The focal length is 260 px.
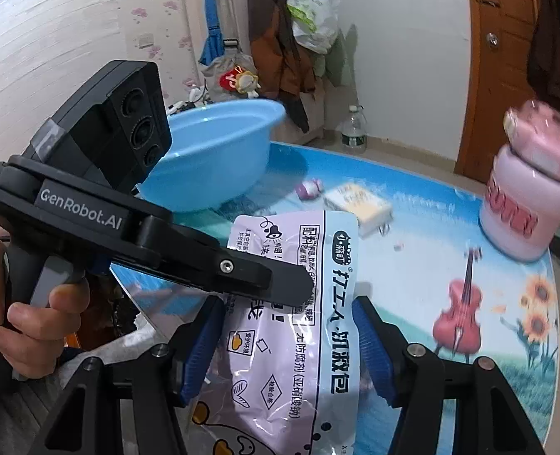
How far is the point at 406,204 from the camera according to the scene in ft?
0.924

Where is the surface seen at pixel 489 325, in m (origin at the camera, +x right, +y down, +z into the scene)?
(0.173, 0.080, 0.146)

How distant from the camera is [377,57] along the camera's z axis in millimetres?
1232

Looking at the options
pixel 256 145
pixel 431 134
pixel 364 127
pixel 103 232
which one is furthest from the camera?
pixel 364 127

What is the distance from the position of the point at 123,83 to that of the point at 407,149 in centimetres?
171.7

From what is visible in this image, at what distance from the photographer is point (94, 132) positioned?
9.0cm

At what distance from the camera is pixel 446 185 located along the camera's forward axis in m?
0.308

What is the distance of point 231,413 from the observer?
0.079m

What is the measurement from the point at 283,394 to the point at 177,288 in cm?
16.7

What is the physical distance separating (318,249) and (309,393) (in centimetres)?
7.2

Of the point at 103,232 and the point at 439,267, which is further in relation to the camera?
the point at 439,267

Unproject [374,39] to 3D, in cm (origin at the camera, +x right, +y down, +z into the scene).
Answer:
(56.4, -115.4, 116.5)

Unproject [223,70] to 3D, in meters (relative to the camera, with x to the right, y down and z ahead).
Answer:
(-0.268, -0.729, 1.004)

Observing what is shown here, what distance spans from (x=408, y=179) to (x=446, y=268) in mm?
170

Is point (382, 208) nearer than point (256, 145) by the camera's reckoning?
Yes

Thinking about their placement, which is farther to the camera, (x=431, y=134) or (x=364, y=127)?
(x=364, y=127)

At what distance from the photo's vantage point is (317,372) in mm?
85

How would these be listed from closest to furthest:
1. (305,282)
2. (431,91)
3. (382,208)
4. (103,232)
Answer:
(103,232) → (305,282) → (382,208) → (431,91)

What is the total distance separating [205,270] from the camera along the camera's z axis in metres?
0.085

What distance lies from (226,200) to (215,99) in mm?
1033

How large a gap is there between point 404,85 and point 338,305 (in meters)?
1.624

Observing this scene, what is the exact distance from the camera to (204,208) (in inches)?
11.94

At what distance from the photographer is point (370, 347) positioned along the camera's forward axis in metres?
0.082
